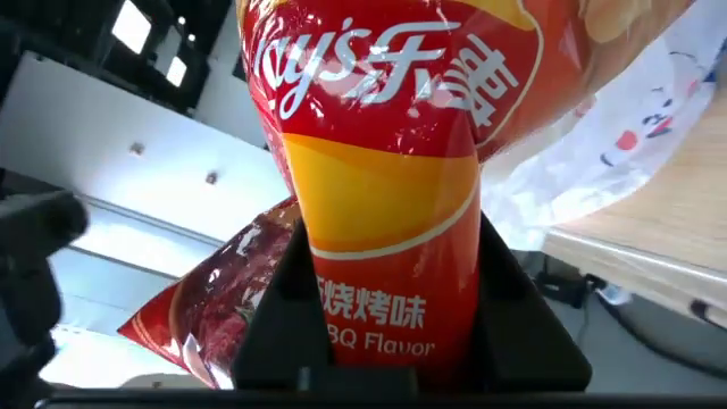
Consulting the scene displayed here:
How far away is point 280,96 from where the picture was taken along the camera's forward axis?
7.2 cm

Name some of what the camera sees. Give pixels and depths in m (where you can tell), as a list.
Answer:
- chip bag (386, 169): 0.065 m
- shopping bag (637, 125)

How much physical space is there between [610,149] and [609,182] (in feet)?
0.096

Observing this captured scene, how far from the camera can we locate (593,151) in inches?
9.36

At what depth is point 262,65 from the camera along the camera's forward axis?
0.075m

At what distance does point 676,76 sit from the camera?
0.758ft

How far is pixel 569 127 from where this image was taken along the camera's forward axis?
22.7 centimetres

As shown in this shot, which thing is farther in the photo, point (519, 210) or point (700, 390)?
point (700, 390)

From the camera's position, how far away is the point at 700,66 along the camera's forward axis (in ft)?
0.765

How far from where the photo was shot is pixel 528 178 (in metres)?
0.235

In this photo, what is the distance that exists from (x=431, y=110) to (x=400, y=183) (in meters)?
0.013

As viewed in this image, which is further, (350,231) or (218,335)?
(218,335)

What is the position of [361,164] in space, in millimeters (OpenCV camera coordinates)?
(0, -7, 65)

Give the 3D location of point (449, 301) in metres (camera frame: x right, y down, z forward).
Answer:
(0.016, 0.018, 0.070)

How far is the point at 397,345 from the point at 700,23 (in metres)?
0.302

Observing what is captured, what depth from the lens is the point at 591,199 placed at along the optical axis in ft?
0.874

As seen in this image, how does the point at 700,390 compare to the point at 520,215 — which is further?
the point at 700,390
